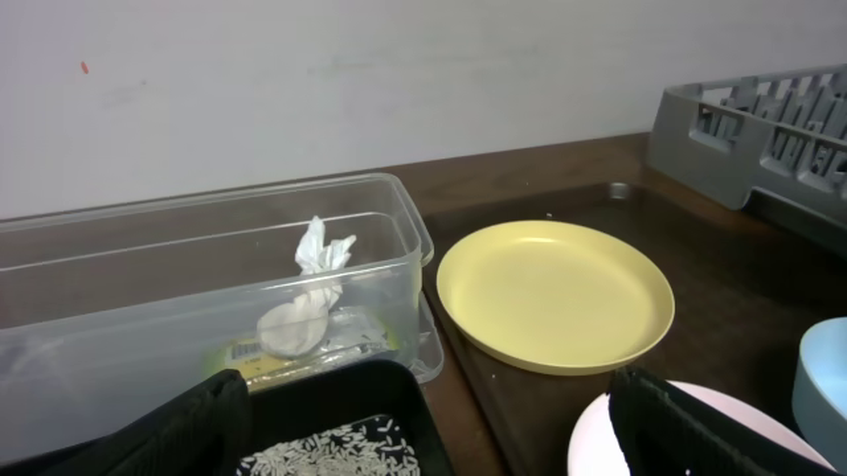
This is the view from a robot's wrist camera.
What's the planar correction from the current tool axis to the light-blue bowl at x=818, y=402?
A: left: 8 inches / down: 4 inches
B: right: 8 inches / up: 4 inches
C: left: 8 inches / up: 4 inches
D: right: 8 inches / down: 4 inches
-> D
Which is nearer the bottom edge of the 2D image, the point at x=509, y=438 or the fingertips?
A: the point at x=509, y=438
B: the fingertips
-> A
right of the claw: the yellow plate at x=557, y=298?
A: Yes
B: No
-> A
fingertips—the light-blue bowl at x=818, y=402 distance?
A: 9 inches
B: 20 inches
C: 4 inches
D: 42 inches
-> A
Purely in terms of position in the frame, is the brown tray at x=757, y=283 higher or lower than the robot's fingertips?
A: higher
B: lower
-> A
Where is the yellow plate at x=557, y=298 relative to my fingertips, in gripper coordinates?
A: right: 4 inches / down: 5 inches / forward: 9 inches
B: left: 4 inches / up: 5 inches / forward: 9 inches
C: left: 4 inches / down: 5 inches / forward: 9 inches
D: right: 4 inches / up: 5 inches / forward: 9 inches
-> A
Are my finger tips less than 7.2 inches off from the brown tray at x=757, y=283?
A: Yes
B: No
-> B
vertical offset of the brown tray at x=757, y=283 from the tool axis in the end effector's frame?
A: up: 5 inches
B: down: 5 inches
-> B
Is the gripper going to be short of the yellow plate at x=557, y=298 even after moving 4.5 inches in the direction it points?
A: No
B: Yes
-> B
